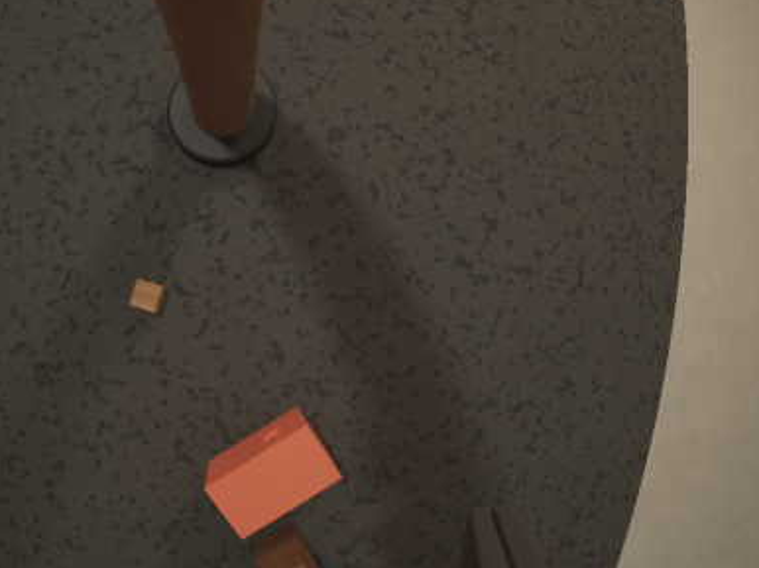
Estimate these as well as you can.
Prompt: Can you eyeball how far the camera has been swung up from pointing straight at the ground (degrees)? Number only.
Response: 15

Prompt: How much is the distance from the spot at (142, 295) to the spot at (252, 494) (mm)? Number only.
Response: 168

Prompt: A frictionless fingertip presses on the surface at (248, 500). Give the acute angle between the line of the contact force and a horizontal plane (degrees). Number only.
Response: 90

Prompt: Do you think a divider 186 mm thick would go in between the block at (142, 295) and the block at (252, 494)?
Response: No.

